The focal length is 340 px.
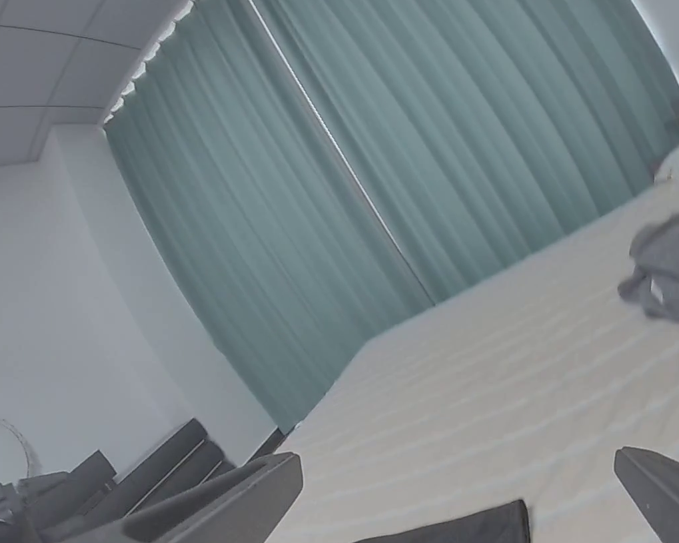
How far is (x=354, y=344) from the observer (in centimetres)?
210.8

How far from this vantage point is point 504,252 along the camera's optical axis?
1.584 meters

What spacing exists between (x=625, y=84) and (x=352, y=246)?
64.97 inches

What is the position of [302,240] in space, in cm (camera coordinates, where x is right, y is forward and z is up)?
(-21.9, 206.5, 18.0)

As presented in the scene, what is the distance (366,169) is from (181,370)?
177.7cm

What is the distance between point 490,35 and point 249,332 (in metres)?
2.290

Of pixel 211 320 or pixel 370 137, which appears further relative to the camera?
pixel 211 320

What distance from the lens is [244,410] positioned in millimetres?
2501

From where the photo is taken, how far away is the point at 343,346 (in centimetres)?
214.4

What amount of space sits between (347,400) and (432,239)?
993 mm

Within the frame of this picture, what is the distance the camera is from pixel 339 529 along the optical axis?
0.484 metres

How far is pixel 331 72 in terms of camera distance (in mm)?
1740

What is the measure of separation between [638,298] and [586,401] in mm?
255

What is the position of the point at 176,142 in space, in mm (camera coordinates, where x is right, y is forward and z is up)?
(-1152, 2330, 868)

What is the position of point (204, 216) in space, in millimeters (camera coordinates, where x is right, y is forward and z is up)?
(-914, 2361, 361)

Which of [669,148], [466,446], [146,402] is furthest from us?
[146,402]

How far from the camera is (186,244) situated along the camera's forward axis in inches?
98.64

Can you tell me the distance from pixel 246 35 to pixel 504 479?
7.918ft

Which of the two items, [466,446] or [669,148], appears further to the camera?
[669,148]

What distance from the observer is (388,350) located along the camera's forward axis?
4.384 ft

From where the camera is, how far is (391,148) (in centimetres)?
170.6

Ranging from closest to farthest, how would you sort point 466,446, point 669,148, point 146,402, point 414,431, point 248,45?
point 466,446 → point 414,431 → point 669,148 → point 248,45 → point 146,402
